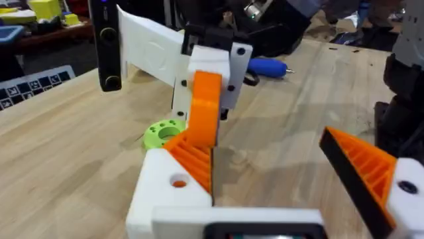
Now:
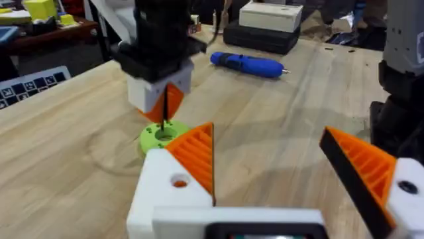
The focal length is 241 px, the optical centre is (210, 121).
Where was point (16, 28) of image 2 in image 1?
[22, 27]
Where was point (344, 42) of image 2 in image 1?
[348, 42]
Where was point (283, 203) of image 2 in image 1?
[285, 203]
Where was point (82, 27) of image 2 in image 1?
[86, 27]
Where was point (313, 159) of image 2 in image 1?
[315, 158]
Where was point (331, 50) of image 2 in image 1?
[335, 50]
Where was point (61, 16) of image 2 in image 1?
[66, 16]
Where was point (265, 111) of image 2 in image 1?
[268, 111]
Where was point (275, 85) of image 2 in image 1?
[279, 85]
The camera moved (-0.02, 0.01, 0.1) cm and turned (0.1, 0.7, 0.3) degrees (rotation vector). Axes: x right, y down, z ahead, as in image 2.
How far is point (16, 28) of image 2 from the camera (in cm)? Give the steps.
In image 1: (22, 27)
Lens distortion: small
Without the rotation = (22, 27) rotated by (-0.1, -0.7, -0.3) degrees = (17, 28)
Shift in x = 17 - 16 = 1 px, too small to triangulate
Depth ~ 120.9 cm
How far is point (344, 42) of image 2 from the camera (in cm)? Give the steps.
In image 1: (348, 42)
Lens distortion: small
Without the rotation = (348, 42) rotated by (-0.1, -0.7, -0.3) degrees = (344, 42)
Shift in x = 344 - 344 = 0 px, too small to triangulate
Depth ~ 98.4 cm
